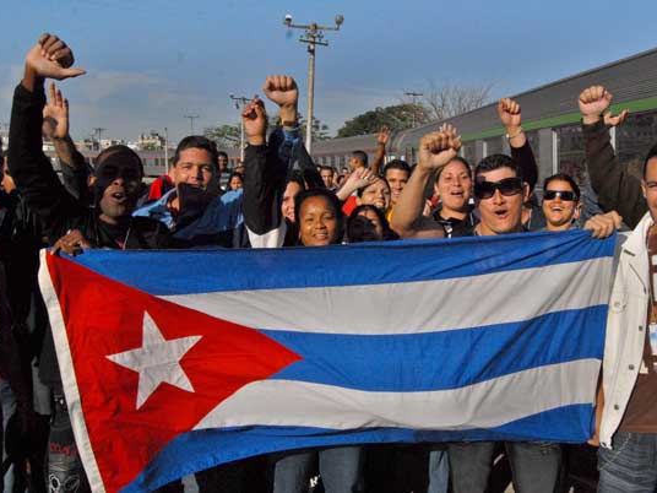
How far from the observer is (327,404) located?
10.7 ft

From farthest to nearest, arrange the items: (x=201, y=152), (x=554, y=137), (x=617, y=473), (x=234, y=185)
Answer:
(x=554, y=137) → (x=234, y=185) → (x=201, y=152) → (x=617, y=473)

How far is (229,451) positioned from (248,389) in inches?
11.3

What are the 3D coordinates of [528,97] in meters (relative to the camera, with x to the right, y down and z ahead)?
(3.59, -2.66, 12.99)

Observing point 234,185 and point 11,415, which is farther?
point 234,185

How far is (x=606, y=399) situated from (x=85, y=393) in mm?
2258

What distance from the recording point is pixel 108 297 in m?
3.20

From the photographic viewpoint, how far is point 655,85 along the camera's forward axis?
355 inches

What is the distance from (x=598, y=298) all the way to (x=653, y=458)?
0.76 m

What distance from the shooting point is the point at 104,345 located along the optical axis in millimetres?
3189

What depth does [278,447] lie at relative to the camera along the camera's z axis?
3.24 metres

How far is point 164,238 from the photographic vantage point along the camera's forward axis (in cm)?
357

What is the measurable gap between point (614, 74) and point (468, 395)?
26.4 feet

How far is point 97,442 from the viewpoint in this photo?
3166 millimetres

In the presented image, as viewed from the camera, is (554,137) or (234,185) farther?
(554,137)

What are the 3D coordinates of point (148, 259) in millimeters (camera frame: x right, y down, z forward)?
(-797, 57, 3249)

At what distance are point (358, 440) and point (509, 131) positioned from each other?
2.13 metres

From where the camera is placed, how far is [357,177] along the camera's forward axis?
16.7ft

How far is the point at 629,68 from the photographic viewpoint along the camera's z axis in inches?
380

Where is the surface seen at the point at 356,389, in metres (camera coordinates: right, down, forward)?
(0.12, 0.64, 3.26)

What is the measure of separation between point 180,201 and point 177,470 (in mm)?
1479

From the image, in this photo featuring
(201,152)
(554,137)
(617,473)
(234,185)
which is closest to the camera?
(617,473)
